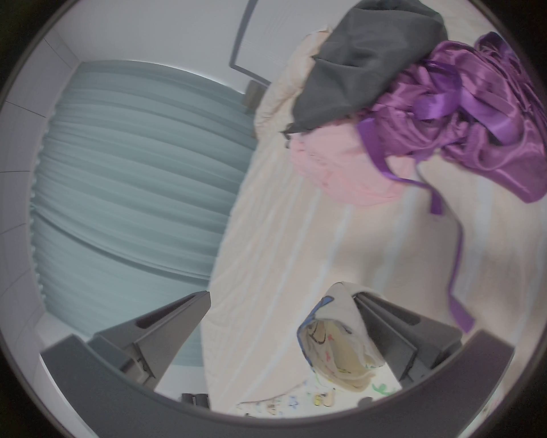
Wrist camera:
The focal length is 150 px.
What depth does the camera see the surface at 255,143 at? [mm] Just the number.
1307

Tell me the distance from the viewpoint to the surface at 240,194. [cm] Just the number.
86.7

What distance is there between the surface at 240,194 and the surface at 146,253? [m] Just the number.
1.020

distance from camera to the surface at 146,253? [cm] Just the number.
101.4

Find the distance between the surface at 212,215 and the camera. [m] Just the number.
1.199

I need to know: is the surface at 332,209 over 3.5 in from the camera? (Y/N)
Y.

